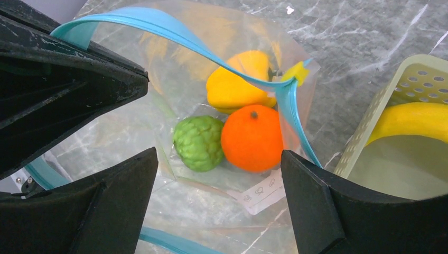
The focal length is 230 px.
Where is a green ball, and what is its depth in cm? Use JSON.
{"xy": [196, 137], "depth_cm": 26.6}
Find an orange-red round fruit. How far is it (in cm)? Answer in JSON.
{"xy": [251, 134], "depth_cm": 23.9}
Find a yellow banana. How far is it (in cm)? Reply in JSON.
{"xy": [414, 118], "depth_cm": 22.5}
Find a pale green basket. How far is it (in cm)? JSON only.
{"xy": [399, 168], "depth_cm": 27.7}
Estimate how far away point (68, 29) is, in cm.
8.2
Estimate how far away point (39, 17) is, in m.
0.082
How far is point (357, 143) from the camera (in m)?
0.224
